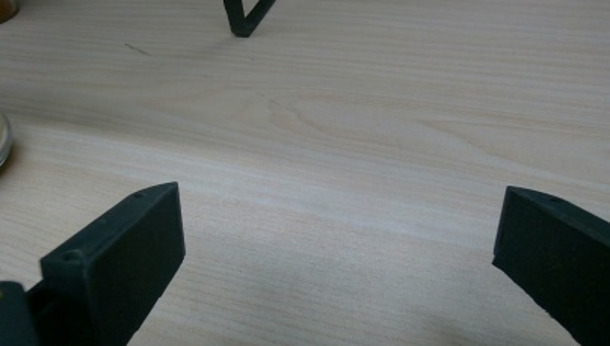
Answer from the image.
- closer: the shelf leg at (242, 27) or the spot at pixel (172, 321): the spot at pixel (172, 321)
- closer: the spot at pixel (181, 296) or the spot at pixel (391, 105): the spot at pixel (181, 296)
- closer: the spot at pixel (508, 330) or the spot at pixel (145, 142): the spot at pixel (508, 330)
